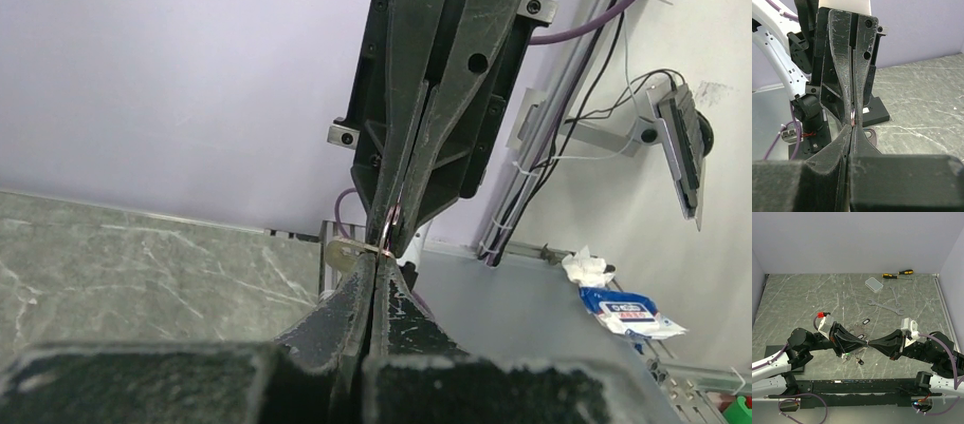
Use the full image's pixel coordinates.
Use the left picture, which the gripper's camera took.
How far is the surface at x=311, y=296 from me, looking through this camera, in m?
0.638 m
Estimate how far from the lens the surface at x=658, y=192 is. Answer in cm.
101.8 cm
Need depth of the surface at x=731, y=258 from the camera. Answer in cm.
115.6 cm
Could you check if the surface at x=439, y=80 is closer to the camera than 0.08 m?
nope
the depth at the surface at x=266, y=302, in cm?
60.5 cm
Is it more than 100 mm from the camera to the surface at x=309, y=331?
nope
